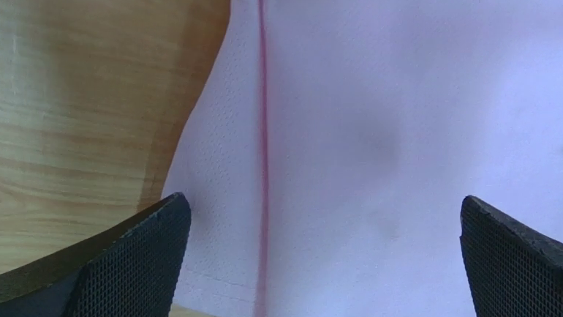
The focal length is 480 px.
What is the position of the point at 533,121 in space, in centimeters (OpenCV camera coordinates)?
(10.4, -1.5, 18.5)

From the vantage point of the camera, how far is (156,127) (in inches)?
6.43

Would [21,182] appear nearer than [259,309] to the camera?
Yes

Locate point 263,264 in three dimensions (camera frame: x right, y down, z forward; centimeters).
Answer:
(-0.6, 3.9, 17.7)

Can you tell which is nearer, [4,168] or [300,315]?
[4,168]

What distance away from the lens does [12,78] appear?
14.5cm

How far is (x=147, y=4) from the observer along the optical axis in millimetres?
145

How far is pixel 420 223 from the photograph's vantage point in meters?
0.190

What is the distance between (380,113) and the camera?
0.545 feet

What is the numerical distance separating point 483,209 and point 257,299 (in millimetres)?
94

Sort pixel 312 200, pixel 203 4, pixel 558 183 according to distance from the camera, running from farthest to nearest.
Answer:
pixel 558 183 → pixel 312 200 → pixel 203 4

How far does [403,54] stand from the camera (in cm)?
16.0

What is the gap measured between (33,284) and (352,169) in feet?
0.369

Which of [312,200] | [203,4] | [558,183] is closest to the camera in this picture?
[203,4]

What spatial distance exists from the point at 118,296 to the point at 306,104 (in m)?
0.084

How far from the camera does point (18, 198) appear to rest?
6.37 inches

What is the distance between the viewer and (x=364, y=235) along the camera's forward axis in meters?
0.184

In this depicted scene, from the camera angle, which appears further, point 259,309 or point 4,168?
point 259,309

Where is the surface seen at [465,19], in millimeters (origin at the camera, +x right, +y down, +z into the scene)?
(65, -49, 159)

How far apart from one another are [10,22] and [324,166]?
10.4cm

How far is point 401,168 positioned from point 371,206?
0.019m

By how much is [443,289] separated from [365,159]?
0.256 ft

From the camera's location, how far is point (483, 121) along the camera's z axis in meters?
0.178
